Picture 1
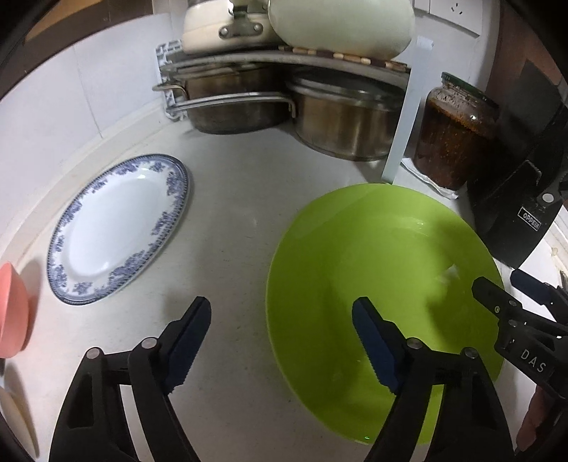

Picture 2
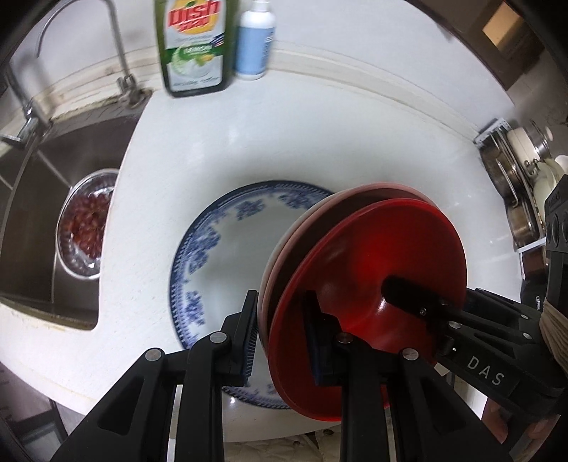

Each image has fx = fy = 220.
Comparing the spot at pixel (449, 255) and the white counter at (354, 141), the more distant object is the white counter at (354, 141).
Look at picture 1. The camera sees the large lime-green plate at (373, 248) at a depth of 16.3 centimeters.
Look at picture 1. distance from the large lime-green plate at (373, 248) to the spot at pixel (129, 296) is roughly 20.0 centimeters
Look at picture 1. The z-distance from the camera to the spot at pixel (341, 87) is 16.6 centimeters.
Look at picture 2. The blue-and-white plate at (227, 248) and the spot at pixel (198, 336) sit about 7.9 centimeters from each other.
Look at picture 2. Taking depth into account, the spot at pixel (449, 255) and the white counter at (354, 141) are 24.1 centimeters apart.
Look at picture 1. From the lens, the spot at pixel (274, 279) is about 13.0 centimeters away.
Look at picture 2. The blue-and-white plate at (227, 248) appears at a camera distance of 18.6 centimeters.
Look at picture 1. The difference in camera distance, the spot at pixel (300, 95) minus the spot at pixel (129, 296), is 6.2 centimeters.
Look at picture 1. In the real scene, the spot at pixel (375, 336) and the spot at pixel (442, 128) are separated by 23.3 centimeters, point to point.
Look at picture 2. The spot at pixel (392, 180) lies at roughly 27.8 centimeters from the camera.
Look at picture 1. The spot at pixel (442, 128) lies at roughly 16.8 centimeters from the camera.
